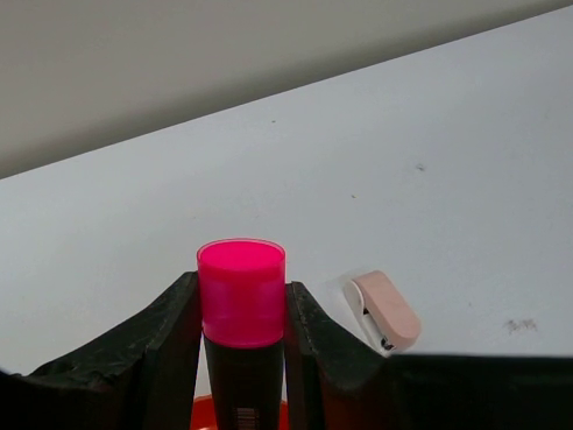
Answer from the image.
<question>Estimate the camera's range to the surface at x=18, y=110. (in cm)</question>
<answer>35.4</answer>
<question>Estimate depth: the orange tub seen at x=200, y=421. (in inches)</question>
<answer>7.9</answer>
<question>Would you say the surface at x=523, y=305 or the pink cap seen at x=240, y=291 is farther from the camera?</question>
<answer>surface at x=523, y=305</answer>
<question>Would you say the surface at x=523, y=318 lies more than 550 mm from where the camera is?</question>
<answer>No</answer>
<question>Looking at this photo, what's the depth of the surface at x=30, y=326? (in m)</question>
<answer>0.314</answer>
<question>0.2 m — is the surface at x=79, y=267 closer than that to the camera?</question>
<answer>No</answer>
